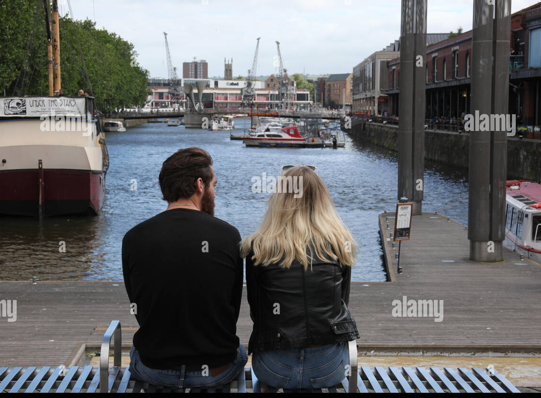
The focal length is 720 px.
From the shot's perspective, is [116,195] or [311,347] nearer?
[311,347]

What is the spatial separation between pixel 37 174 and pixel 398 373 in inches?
952

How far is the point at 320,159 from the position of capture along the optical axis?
6763 centimetres

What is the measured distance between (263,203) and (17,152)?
11.5 meters

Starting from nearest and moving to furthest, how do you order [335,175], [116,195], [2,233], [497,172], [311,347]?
[311,347]
[497,172]
[2,233]
[116,195]
[335,175]

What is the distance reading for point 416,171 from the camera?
2341cm

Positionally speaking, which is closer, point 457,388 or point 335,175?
point 457,388

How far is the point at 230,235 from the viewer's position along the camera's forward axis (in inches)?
168

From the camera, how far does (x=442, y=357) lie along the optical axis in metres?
8.58

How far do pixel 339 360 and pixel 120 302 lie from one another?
23.9 ft

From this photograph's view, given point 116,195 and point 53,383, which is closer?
point 53,383

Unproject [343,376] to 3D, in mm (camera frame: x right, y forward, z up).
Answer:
(455, 4448, -1106)

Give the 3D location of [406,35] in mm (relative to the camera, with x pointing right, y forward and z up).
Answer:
(4313, 22790, 5173)

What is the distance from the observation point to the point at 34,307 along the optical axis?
10.7 m

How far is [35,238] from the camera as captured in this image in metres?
24.0

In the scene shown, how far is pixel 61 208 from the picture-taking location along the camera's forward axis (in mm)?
28075

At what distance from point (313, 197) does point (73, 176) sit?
24733 mm

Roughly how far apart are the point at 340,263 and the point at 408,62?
63.8 ft

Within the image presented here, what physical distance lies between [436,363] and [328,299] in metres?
4.40

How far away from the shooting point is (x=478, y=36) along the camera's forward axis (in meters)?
14.7

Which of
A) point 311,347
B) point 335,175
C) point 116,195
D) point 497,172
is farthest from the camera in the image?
point 335,175

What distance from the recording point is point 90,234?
2484 cm

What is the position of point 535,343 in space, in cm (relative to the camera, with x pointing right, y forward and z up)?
(326, 879, -179)
